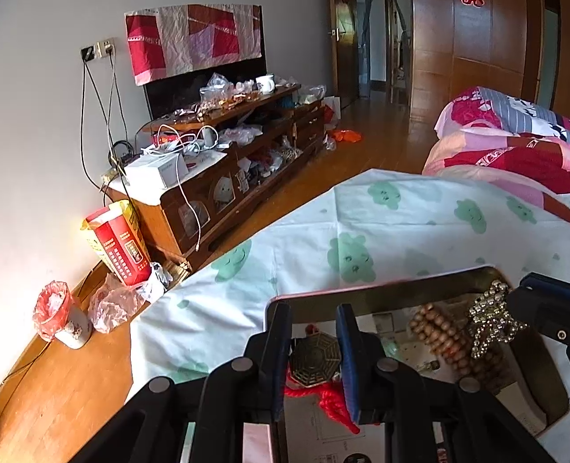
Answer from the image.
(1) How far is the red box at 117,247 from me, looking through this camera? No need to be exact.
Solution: 39 inches
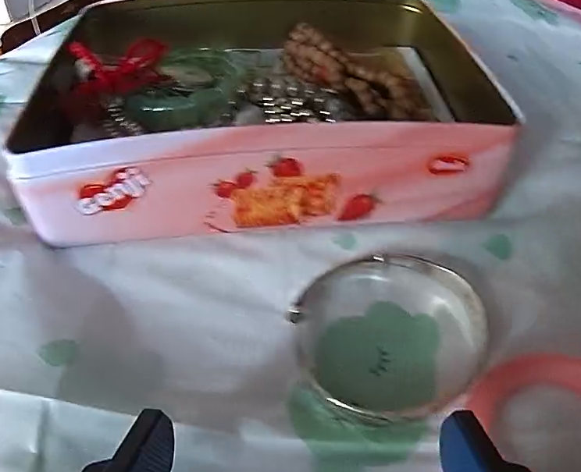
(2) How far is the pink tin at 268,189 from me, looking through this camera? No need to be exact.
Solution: 7 inches
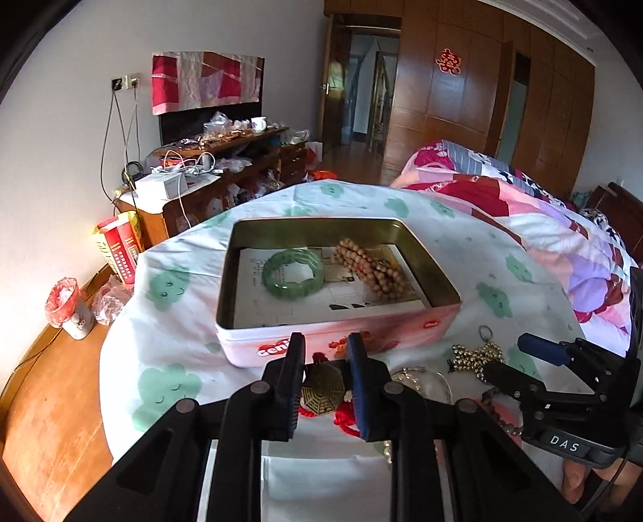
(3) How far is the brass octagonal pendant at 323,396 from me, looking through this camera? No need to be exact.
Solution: 4 inches
